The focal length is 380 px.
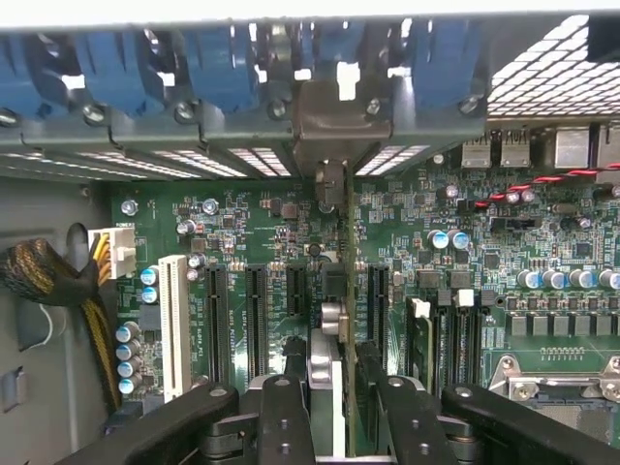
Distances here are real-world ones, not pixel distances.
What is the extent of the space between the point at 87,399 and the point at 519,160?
9.33 inches

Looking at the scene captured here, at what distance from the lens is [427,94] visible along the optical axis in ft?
0.247

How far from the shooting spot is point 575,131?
16.1 cm

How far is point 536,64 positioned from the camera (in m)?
0.099

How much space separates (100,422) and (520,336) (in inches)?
8.75

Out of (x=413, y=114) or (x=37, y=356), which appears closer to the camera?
(x=413, y=114)

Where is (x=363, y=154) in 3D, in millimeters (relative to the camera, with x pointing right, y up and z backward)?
(16, 25, -114)

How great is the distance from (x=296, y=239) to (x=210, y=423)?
0.114m

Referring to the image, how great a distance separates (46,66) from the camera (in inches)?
2.93

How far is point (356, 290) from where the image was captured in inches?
7.58

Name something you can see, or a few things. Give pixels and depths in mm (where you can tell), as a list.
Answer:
- green motherboard [542,252]: 192 mm
- gpu [332,320]

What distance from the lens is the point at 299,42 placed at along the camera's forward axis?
7.7 cm

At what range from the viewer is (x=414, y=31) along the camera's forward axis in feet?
0.229

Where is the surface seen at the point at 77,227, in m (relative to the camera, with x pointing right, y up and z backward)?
(-0.111, 0.005, -0.181)

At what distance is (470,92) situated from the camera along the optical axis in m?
0.080

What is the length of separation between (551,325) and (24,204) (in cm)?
24.4

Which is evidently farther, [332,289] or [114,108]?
[332,289]
